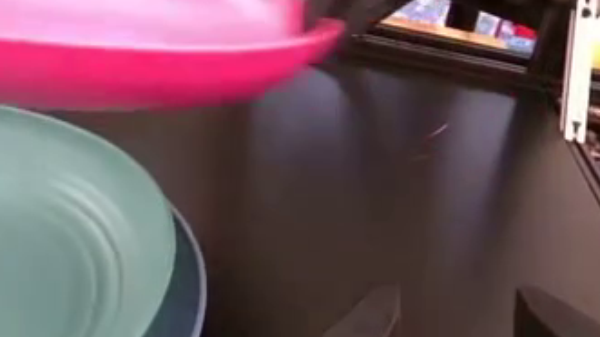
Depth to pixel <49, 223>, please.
32 cm
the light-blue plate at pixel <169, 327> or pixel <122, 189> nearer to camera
The light-blue plate at pixel <169, 327>
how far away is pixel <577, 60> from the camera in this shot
54 cm
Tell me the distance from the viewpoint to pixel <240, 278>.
31 cm
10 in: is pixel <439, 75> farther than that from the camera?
Yes
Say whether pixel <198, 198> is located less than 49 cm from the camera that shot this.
Yes
